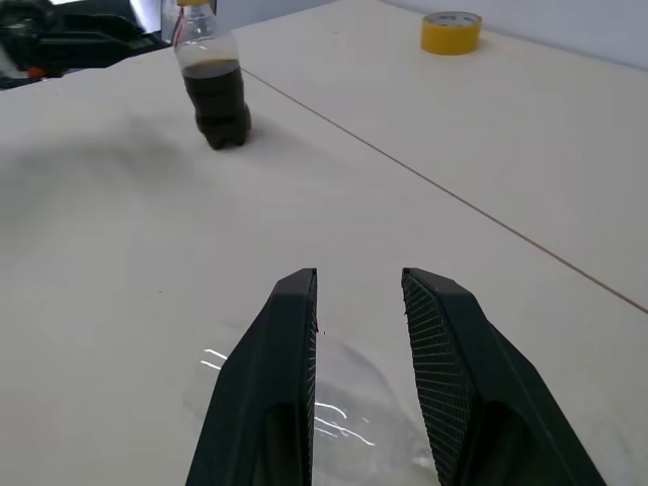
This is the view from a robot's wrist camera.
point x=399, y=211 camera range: 34 centimetres.
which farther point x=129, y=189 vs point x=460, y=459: Point x=129, y=189.
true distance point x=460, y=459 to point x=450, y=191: 31 centimetres.
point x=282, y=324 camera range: 7 centimetres.
